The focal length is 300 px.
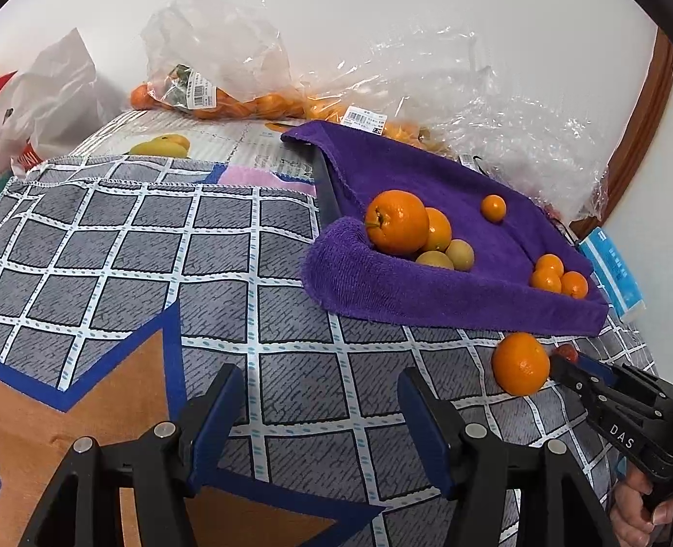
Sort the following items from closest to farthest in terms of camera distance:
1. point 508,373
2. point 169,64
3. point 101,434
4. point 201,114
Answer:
point 101,434 < point 508,373 < point 169,64 < point 201,114

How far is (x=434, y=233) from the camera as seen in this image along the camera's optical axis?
200mm

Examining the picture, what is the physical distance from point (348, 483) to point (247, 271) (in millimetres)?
112

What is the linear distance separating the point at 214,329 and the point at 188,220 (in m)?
0.084

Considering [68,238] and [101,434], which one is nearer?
[101,434]

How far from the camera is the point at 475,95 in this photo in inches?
14.16

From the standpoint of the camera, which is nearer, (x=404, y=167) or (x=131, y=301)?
(x=131, y=301)

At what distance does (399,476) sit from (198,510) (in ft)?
0.263

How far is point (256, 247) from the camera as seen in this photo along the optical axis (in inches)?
6.52

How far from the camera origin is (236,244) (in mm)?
164

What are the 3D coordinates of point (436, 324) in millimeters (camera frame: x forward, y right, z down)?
(165, 58, 29)

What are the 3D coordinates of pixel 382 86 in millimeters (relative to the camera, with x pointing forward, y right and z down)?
(348, 65, -255)

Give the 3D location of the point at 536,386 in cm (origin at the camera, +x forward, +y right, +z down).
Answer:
(13.9, 12.0, 6.4)

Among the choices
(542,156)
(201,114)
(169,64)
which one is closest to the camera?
(169,64)

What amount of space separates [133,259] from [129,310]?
36 millimetres

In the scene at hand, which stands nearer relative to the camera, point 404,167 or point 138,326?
point 138,326

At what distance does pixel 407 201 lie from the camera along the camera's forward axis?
0.590ft

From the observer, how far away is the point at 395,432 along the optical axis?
0.380ft

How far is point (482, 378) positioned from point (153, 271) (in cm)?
19.3

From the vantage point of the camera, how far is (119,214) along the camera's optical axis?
0.156m

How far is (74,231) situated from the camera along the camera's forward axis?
133mm

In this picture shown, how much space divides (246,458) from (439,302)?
4.82 inches

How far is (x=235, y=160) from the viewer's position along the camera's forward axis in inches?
9.43
